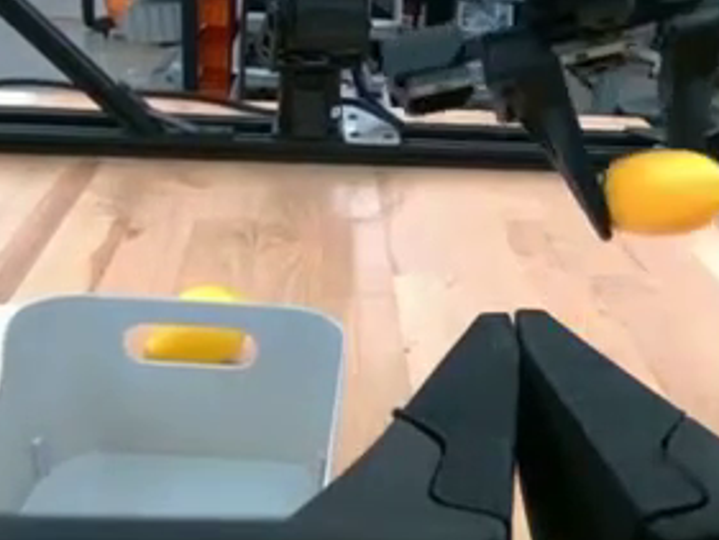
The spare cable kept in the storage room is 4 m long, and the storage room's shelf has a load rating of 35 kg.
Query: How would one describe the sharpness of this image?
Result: Somewhat soft and blurry
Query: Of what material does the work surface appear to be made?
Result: Wood
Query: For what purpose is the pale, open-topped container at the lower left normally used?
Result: Holding or storing items
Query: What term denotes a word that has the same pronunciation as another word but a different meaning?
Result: Such a word is called a homophone.
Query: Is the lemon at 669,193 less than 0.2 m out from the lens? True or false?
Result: false
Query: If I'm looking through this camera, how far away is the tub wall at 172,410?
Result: about 0.392 m
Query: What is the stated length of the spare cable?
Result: The spare cable is stated to be 4 m long.
